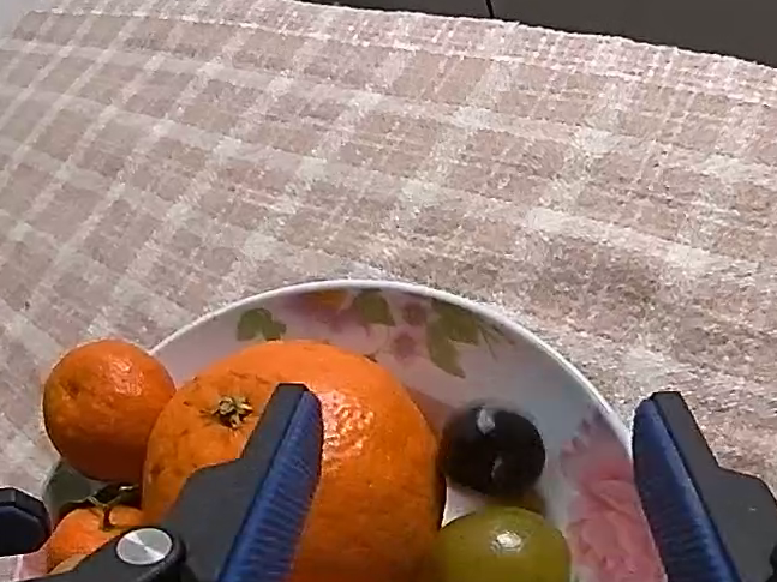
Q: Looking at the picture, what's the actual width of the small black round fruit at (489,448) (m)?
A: Approximately 0.024 m.
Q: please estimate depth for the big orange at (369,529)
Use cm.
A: Approximately 14.1 cm.
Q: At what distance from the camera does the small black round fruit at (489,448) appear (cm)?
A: Approximately 15.9 cm.
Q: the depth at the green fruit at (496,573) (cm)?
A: Approximately 13.8 cm.
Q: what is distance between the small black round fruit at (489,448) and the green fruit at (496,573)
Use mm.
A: Approximately 29 mm.
